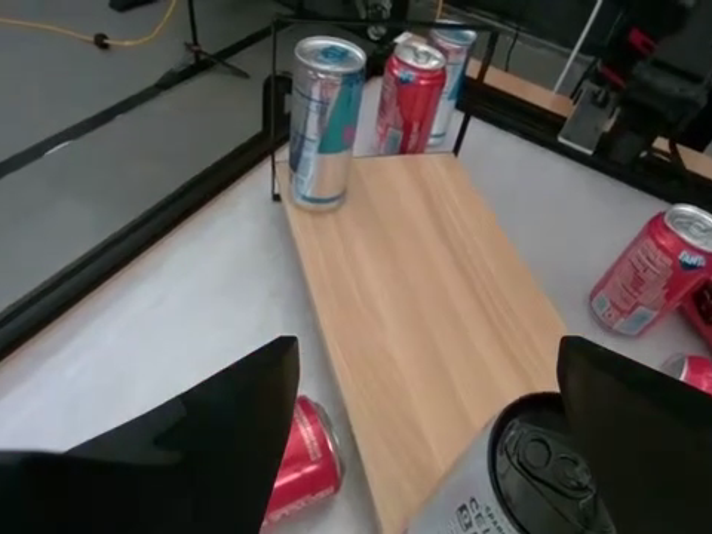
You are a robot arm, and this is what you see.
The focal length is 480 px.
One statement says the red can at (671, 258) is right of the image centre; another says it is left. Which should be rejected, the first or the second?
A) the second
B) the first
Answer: A
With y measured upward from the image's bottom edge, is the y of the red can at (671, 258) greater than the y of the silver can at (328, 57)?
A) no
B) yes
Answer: A
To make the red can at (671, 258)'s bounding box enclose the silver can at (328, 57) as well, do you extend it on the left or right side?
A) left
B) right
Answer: A
